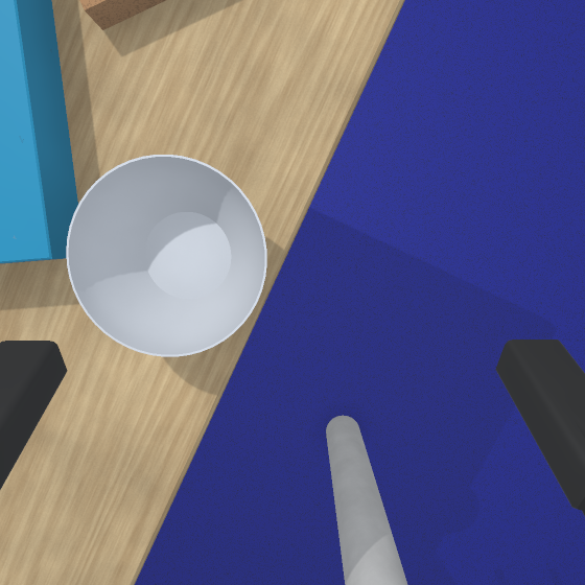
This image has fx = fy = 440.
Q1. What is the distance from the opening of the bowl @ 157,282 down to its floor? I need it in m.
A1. approximately 0.038 m

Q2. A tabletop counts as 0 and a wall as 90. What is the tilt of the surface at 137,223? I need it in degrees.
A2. approximately 53°

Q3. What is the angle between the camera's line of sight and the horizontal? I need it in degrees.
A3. approximately 84°

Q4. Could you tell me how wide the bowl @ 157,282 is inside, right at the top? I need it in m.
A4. approximately 0.090 m

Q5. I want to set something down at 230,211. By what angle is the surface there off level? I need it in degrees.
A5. approximately 56°

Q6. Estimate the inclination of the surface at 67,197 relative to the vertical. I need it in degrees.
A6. approximately 0°

